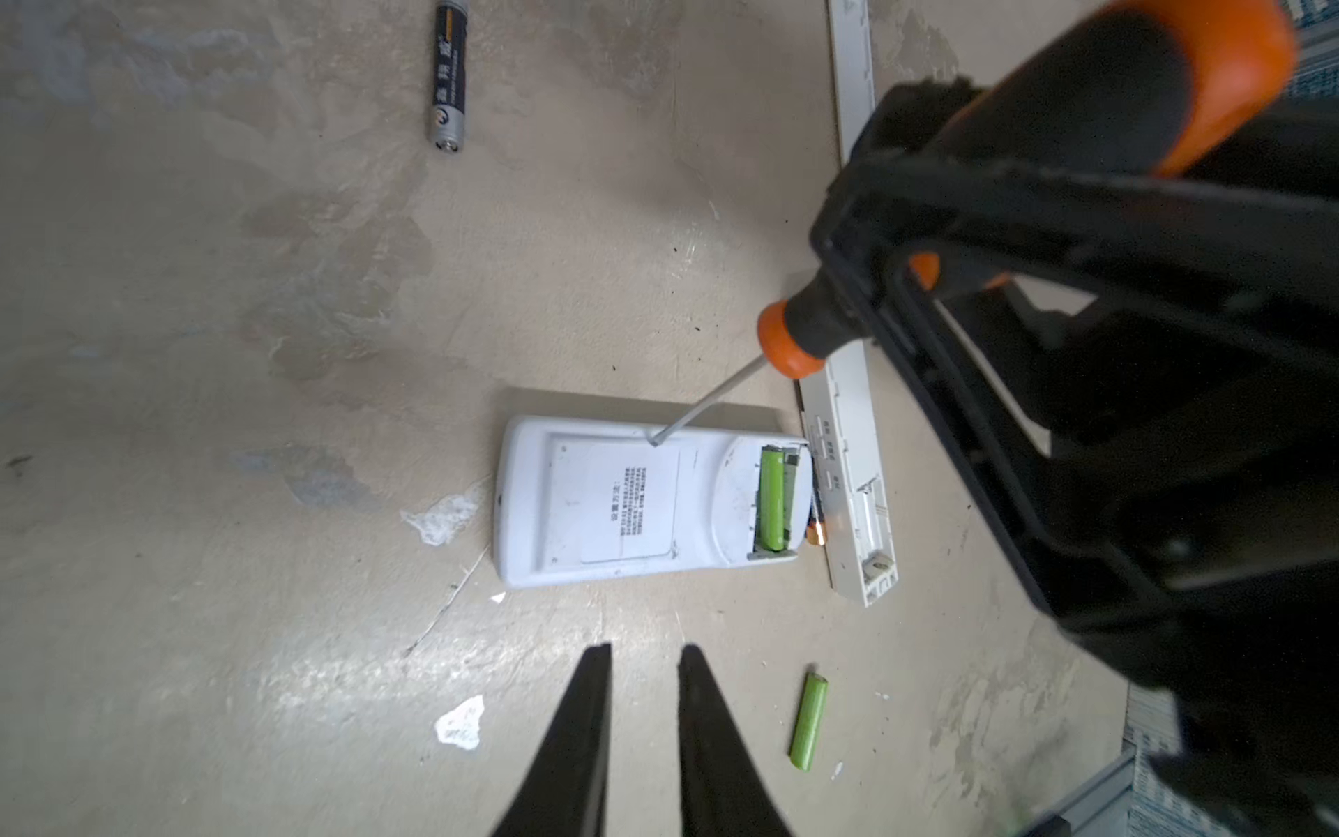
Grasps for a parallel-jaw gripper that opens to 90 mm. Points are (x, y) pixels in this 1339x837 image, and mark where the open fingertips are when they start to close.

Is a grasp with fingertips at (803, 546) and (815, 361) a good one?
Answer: No

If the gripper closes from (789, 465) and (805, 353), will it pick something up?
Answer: No

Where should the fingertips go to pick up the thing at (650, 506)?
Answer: [[667, 580], [687, 352]]

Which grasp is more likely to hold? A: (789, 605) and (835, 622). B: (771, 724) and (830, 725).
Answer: B

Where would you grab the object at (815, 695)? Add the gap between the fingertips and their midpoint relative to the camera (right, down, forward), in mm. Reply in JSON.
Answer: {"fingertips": [[772, 712], [832, 718]], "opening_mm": 51, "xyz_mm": [87, 157, 252]}

